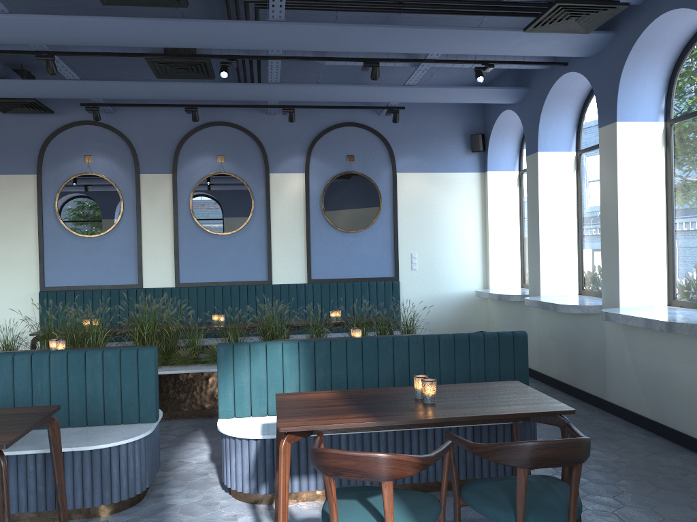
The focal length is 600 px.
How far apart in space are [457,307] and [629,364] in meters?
3.49

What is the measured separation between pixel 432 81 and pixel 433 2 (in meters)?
2.92

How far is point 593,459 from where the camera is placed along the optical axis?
173 inches

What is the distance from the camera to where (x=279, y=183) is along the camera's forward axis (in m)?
8.32

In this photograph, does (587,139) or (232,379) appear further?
(587,139)

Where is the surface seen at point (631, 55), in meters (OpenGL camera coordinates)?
(2.46, 1.79, -5.24)

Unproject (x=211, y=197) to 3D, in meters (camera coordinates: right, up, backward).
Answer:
(-1.86, 0.86, -8.19)

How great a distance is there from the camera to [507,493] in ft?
8.60

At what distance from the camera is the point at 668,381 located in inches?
189

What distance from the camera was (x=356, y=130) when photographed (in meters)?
8.46

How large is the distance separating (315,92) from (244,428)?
433cm

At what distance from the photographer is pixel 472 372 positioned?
428 cm

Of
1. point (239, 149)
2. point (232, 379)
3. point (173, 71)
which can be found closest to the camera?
point (232, 379)

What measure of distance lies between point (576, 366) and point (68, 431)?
15.7 ft

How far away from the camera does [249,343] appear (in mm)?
4118

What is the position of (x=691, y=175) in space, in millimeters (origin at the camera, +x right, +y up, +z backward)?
(2961, 743, -5206)

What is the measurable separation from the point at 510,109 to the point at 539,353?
311cm

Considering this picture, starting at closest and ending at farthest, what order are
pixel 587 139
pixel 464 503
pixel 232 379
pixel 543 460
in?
pixel 543 460, pixel 464 503, pixel 232 379, pixel 587 139

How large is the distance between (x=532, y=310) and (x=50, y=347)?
5.20 meters

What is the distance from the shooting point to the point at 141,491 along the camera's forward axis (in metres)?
3.79

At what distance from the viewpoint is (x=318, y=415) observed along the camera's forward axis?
2.94 meters

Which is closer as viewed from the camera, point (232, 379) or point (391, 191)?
point (232, 379)
